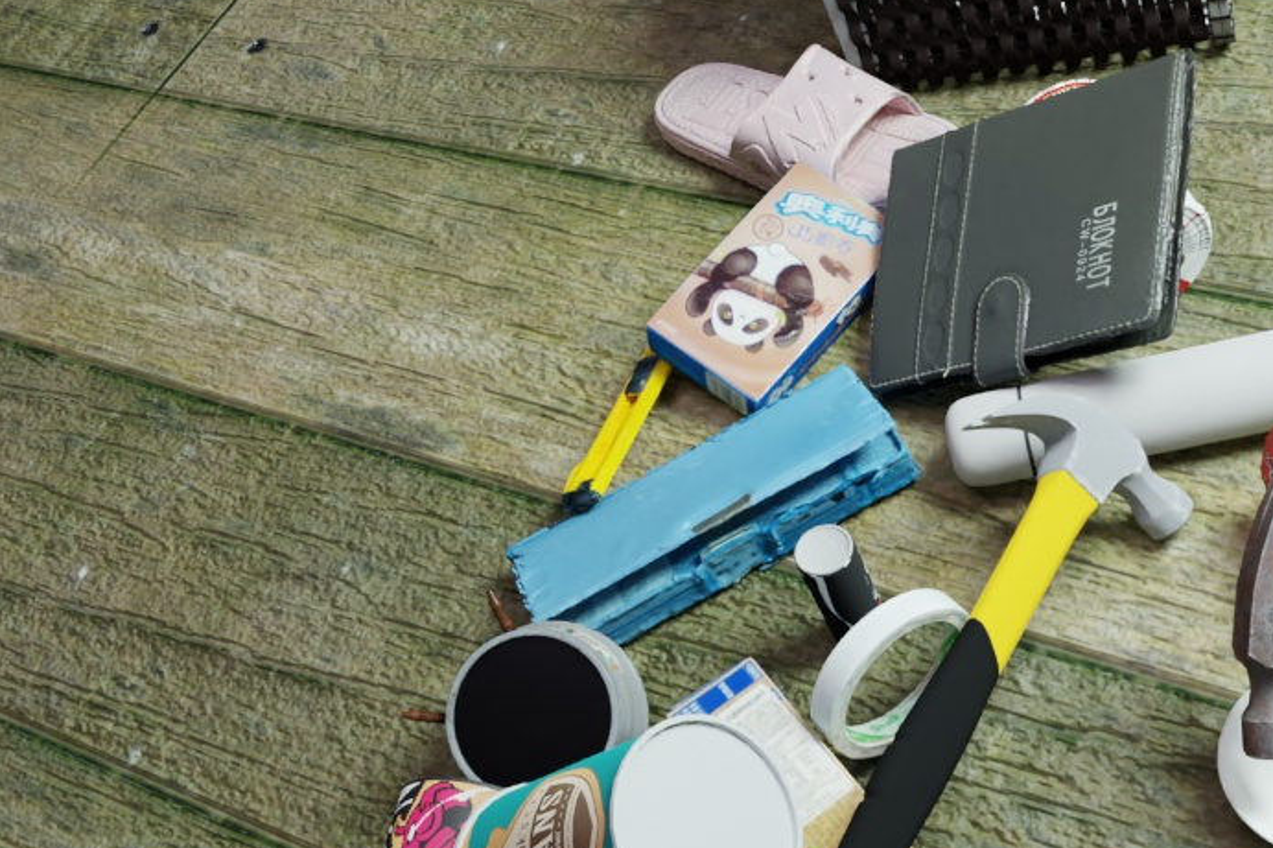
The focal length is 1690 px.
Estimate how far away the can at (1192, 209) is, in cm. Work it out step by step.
Endpoints: (1058, 81), (1204, 266)
Physical size ≈ 13.6 cm
Size in pixels = √((1204 - 1058)² + (266 - 81)²) = 236 px
Depth = focal length × physical size / size in pixels = 1690 × 13.6 / 236 = 97.4 cm
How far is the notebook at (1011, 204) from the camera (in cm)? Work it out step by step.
Endpoints: (1191, 52), (877, 394)
Physical size ≈ 25.7 cm
Size in pixels = √((1191 - 877)² + (394 - 52)²) = 464 px
Depth = focal length × physical size / size in pixels = 1690 × 25.7 / 464 = 93.6 cm
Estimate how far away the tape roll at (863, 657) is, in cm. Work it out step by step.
Endpoints: (933, 588), (835, 752)
Physical size ≈ 9.5 cm
Size in pixels = √((933 - 835)² + (752 - 588)²) = 191 px
Depth = focal length × physical size / size in pixels = 1690 × 9.5 / 191 = 84.1 cm
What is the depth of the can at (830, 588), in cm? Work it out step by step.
Endpoints: (812, 527), (859, 620)
Physical size ≈ 5.4 cm
Size in pixels = √((859 - 812)² + (620 - 527)²) = 104 px
Depth = focal length × physical size / size in pixels = 1690 × 5.4 / 104 = 87.8 cm
